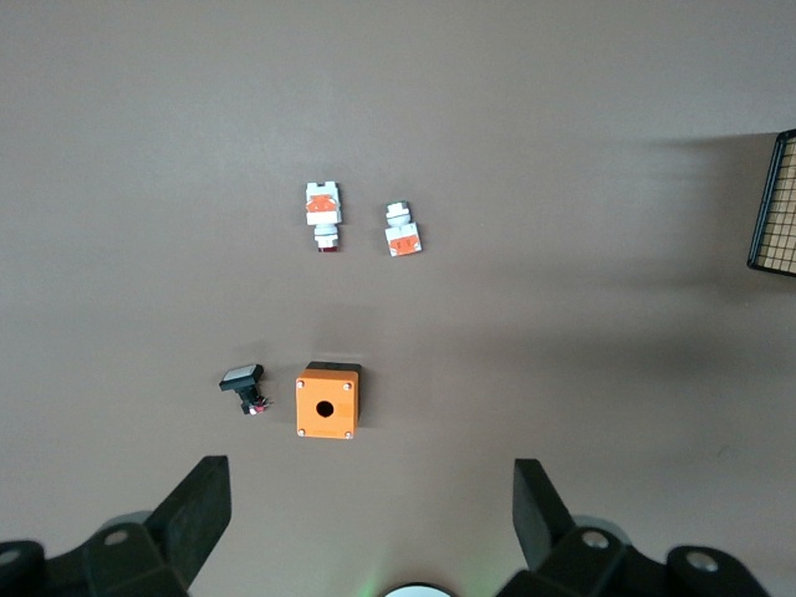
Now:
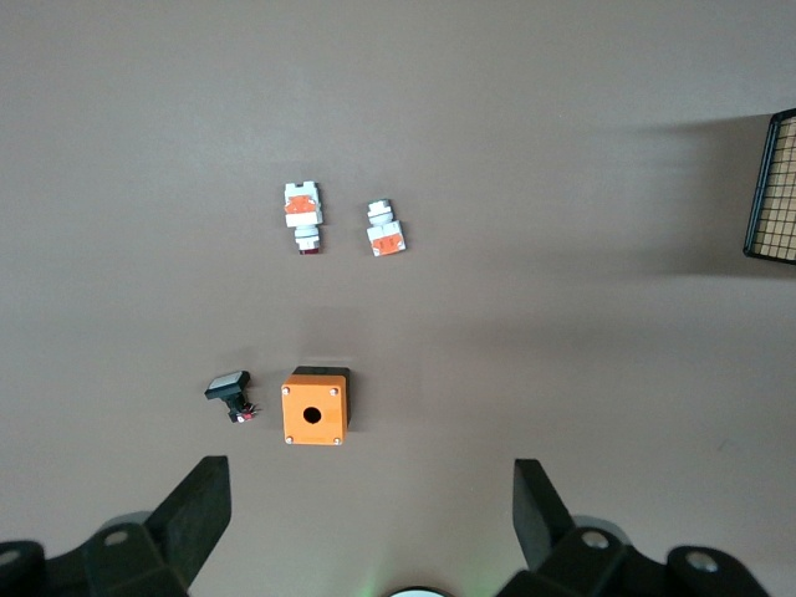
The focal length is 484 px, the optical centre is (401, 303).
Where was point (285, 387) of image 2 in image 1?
[299, 380]
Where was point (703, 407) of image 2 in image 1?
[703, 413]
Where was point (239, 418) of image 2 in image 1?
[251, 410]
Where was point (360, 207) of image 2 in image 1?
[378, 208]
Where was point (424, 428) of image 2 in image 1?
[432, 426]
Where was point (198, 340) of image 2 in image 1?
[214, 332]
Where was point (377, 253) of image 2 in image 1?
[394, 253]
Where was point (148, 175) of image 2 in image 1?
[173, 170]
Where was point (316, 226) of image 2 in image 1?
[335, 225]
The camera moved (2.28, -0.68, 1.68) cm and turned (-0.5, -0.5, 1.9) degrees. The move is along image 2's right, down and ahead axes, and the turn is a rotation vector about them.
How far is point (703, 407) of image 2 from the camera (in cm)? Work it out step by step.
Match in image 1: (703, 413)
Lens distortion: small
Corrected for the turn = (703, 413) rotated by (0.5, 0.5, -1.9) degrees = (712, 399)
Shift in x = 712 - 703 = 9 px, too small to triangulate
Estimated depth ≈ 60.8 cm
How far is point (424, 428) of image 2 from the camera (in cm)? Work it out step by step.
Match in image 1: (432, 426)
Lens distortion: small
Corrected for the turn = (432, 426) rotated by (0.5, 0.5, -1.9) degrees = (440, 420)
Shift in x = 440 - 424 = 16 px
Pixels from centre = 440 - 401 = 39 px
Depth = (focal length · move right - pixels from centre · move ahead) / shift = (484 · 2.28 - 39 · 1.68) / 16 = (1103.52 - 65.52) / 16 = 1038 / 16 = 64.9 cm
